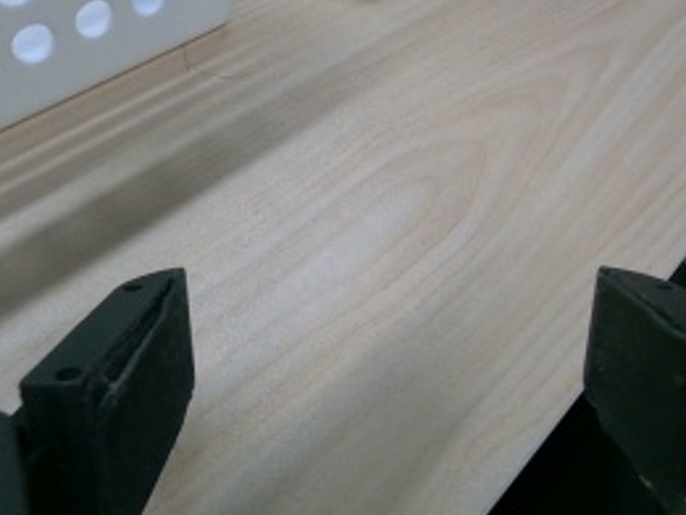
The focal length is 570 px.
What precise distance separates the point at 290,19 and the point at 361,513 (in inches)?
5.50

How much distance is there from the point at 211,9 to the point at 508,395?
0.415ft

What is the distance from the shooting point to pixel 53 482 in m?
0.061

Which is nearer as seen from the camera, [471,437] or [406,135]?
[471,437]

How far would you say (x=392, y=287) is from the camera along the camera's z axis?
13.4 cm

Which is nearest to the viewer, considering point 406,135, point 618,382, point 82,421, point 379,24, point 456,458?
point 82,421

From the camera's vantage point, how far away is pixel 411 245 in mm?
141

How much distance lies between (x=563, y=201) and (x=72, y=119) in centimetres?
13.1

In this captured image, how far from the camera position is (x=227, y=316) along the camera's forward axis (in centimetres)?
12.3

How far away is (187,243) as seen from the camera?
130 millimetres

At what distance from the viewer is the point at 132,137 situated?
14.1cm

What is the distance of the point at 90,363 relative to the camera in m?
0.063

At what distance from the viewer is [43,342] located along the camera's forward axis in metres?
0.112

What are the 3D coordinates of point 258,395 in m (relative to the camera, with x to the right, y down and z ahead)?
(-0.017, 0.028, 0.115)

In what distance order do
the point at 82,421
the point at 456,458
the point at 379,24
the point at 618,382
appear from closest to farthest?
1. the point at 82,421
2. the point at 618,382
3. the point at 456,458
4. the point at 379,24

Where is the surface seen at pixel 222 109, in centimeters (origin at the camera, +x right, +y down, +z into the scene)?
(-3.2, -3.9, 15.1)

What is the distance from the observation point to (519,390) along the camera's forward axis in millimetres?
127

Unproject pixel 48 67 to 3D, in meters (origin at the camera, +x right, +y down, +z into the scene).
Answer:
(-0.068, -0.044, 0.131)

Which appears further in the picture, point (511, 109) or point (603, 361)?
point (511, 109)

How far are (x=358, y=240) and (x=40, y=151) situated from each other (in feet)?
0.258

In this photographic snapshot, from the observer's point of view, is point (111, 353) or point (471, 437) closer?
point (111, 353)
